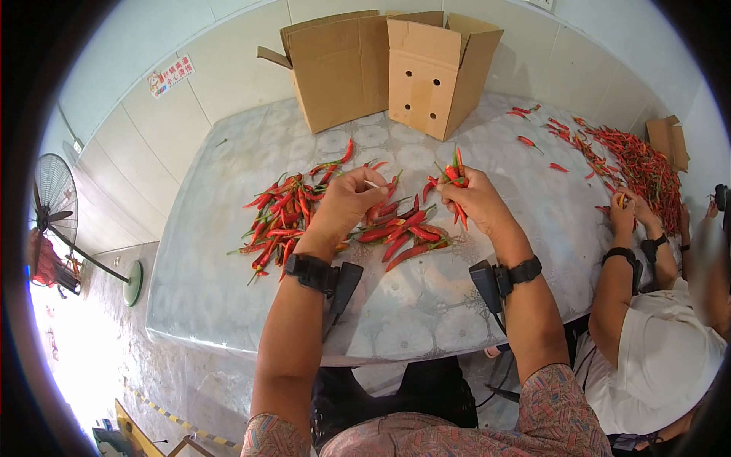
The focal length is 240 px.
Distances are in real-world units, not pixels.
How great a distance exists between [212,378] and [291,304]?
3.840ft

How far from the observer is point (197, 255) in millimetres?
361

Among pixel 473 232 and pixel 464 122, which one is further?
pixel 464 122

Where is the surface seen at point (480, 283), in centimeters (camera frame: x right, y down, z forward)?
(12.1, 5.3, 28.2)

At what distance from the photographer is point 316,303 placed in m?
0.275

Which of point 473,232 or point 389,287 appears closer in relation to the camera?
point 389,287

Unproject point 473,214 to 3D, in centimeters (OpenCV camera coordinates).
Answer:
(11.2, -3.6, 28.6)

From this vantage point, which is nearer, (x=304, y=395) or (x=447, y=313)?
(x=304, y=395)

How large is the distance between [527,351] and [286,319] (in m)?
0.311

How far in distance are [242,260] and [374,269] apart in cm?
23.4

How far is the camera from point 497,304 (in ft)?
0.920

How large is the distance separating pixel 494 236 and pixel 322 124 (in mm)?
444

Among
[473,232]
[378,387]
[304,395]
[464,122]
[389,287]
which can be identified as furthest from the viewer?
[378,387]

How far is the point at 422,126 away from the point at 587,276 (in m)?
0.473

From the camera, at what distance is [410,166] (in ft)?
1.441

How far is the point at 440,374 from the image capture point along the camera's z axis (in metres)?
0.487

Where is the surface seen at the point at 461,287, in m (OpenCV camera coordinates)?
(0.113, 0.068, 0.334)

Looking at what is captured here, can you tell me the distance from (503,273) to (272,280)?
340 millimetres

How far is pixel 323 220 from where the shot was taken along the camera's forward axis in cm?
27.6

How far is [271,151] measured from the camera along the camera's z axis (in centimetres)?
47.8

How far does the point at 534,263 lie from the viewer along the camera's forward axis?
26.6 centimetres

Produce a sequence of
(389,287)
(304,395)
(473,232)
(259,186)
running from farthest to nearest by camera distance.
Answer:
1. (259,186)
2. (473,232)
3. (389,287)
4. (304,395)

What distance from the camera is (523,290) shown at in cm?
26.5
